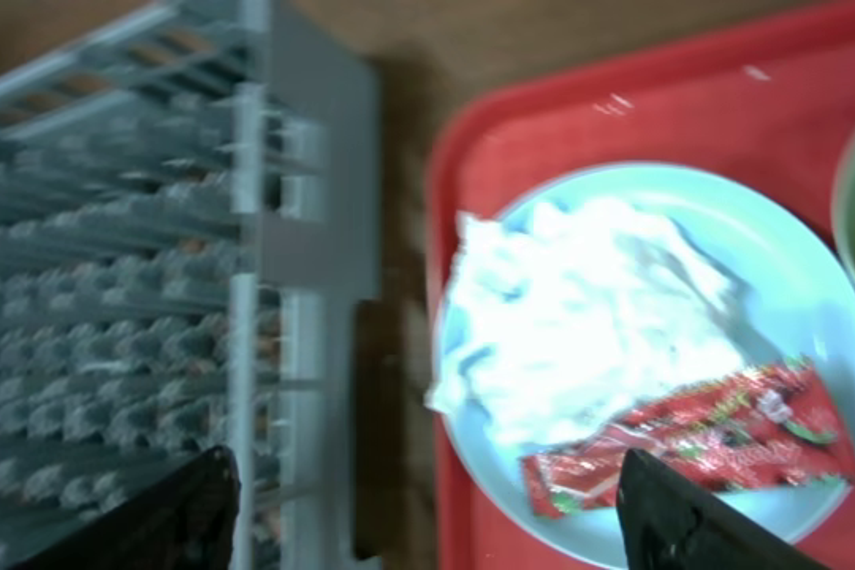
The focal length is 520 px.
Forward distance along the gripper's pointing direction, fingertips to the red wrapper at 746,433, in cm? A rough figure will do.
Approximately 9 centimetres.

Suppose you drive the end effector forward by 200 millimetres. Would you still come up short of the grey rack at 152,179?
yes

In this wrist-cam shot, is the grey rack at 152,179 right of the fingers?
no

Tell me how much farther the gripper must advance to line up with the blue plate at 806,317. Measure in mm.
About 122 millimetres.

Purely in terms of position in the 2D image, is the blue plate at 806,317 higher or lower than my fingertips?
The blue plate at 806,317 is higher in the 2D image.

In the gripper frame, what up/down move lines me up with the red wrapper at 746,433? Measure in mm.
You'd move 69 millimetres down.

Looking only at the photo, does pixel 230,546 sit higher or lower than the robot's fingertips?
In the photo, pixel 230,546 appears lower than the robot's fingertips.

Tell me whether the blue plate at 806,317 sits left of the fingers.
no

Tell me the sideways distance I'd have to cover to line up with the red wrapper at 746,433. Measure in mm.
Just about 128 millimetres to the right.

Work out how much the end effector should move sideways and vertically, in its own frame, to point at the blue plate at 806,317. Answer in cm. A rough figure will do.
Go 16 centimetres to the right and 3 centimetres down.

